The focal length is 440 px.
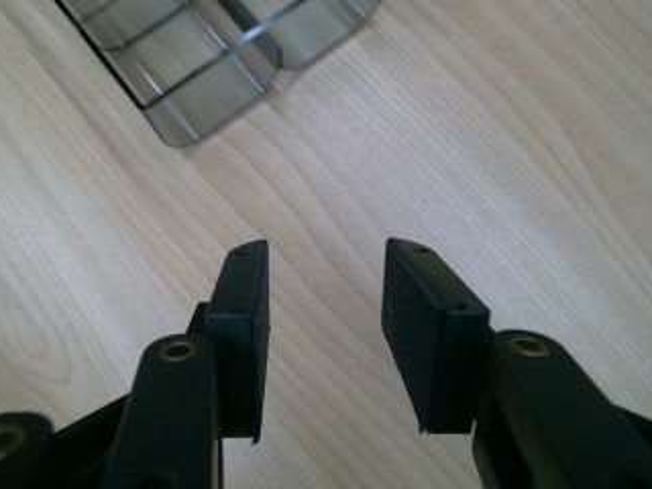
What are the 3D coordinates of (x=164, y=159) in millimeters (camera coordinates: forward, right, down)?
(193, -73, -38)

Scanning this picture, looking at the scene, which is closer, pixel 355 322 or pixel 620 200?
pixel 355 322

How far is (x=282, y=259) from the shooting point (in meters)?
0.189

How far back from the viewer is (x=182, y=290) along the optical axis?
0.182 meters

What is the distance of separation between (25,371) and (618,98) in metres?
0.291

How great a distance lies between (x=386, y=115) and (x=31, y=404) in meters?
0.195

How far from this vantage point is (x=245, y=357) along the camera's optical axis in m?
0.074

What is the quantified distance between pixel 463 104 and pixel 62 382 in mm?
213

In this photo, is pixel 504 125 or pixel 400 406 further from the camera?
pixel 504 125

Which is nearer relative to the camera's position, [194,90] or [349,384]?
[349,384]

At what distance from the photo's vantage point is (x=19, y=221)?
18.2 centimetres

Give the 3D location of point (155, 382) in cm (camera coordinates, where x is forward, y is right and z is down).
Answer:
(6.0, -2.4, 1.9)

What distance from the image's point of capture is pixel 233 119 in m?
0.200

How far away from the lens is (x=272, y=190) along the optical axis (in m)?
0.195

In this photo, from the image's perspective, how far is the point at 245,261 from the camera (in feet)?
0.304

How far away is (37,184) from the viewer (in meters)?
0.186

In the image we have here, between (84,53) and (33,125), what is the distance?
4.2 centimetres

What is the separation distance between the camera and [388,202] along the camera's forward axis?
0.198m

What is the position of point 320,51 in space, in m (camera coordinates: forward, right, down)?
(0.211, -0.003, -0.092)

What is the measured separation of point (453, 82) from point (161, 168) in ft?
0.462
